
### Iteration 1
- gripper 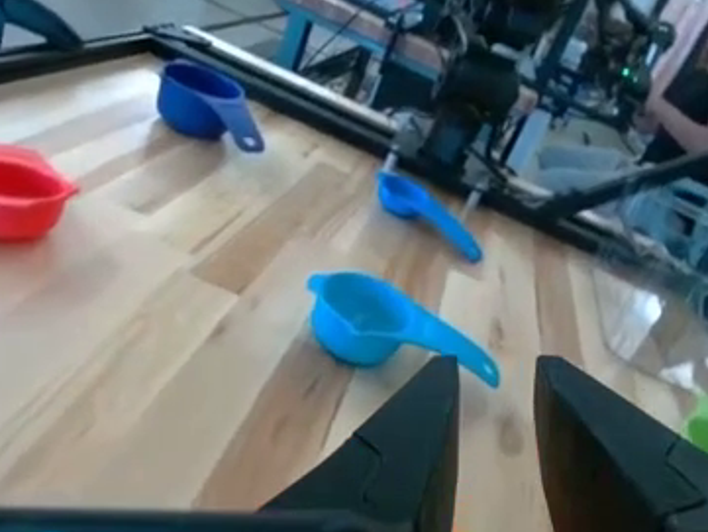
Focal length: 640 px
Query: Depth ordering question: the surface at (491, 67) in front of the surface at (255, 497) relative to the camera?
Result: no
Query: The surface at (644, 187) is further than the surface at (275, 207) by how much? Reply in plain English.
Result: The camera's distance to the surface at (644, 187) is greater than its distance to the surface at (275, 207) by 6.0 inches.
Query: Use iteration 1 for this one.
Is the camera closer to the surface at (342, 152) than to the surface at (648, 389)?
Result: no

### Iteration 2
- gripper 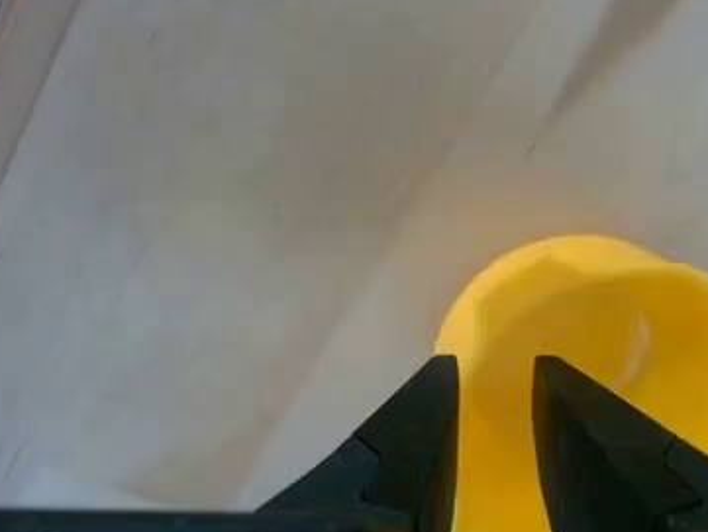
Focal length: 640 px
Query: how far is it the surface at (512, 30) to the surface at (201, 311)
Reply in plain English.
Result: The straight-line distance between the surface at (512, 30) and the surface at (201, 311) is 3.7 inches.
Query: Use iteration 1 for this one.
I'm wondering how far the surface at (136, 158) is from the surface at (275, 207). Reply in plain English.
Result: A straight line from the surface at (275, 207) to the surface at (136, 158) would be 4.6 inches long.

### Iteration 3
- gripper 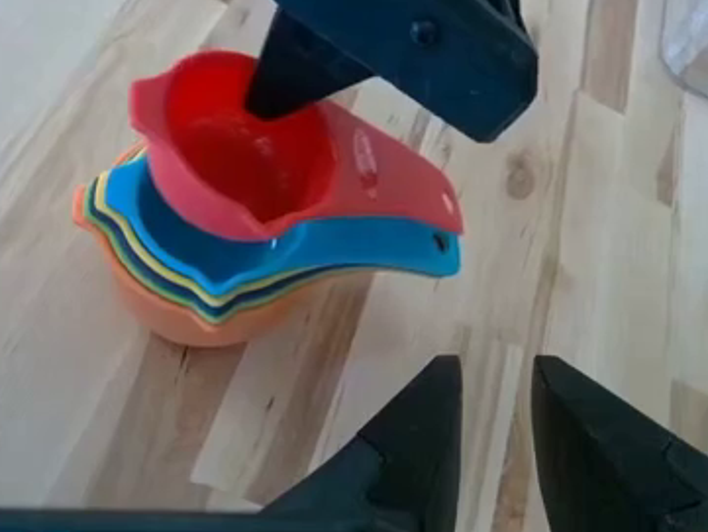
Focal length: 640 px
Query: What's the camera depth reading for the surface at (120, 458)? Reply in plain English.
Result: The z-distance from the camera to the surface at (120, 458) is 10.3 inches.
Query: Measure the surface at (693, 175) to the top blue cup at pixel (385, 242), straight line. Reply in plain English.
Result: The top blue cup at pixel (385, 242) lies at a distance from the surface at (693, 175) of about 12.5 inches.
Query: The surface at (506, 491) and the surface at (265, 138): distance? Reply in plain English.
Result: The Euclidean distance from the surface at (506, 491) to the surface at (265, 138) measures 7.7 inches.

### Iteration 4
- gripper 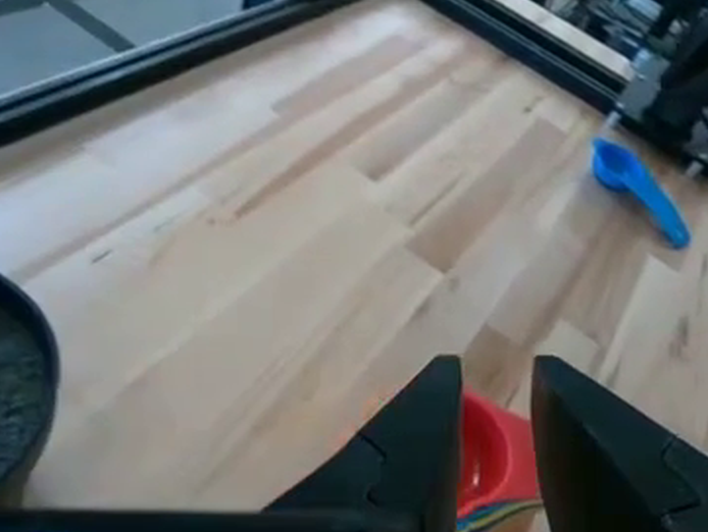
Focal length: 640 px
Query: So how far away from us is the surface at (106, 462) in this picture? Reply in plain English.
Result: The surface at (106, 462) has a depth from the camera of 12.8 inches.
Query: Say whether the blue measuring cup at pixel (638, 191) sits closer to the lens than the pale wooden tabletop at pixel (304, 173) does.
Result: no

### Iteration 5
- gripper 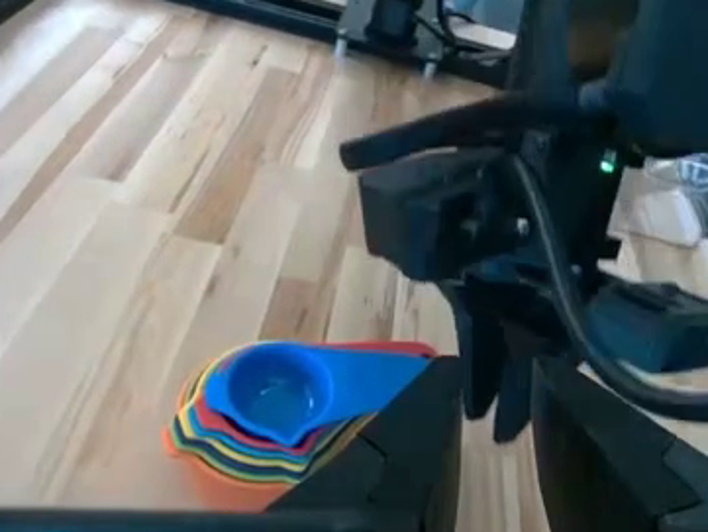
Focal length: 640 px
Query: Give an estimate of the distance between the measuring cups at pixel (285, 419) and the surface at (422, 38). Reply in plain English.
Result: The distance from the measuring cups at pixel (285, 419) to the surface at (422, 38) is 22.7 inches.
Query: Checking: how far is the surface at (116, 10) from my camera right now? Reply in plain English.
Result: The surface at (116, 10) sits 28.5 inches from the camera.
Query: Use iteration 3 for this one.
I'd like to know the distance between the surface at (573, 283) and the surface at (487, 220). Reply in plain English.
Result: Straight-line distance, the surface at (573, 283) to the surface at (487, 220): 2.5 inches.

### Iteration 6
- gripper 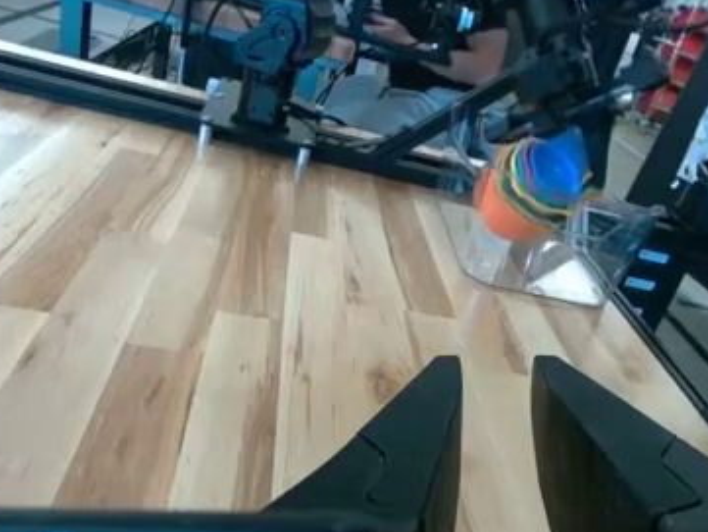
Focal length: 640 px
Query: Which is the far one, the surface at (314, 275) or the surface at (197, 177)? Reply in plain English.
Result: Comparing the surface at (197, 177) and the surface at (314, 275), the more distant object is the surface at (197, 177).
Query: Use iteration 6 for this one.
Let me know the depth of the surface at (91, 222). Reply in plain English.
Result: The camera sees the surface at (91, 222) at a depth of 19.5 inches.
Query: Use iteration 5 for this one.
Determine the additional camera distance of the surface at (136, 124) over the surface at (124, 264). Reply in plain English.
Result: The difference in camera distance, the surface at (136, 124) minus the surface at (124, 264), is 4.7 inches.
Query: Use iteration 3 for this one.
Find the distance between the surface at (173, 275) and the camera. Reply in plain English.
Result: The z-distance from the camera to the surface at (173, 275) is 9.2 inches.
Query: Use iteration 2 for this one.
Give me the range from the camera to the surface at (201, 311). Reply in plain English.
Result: From where the picture was taken, the surface at (201, 311) is about 6.0 inches away.
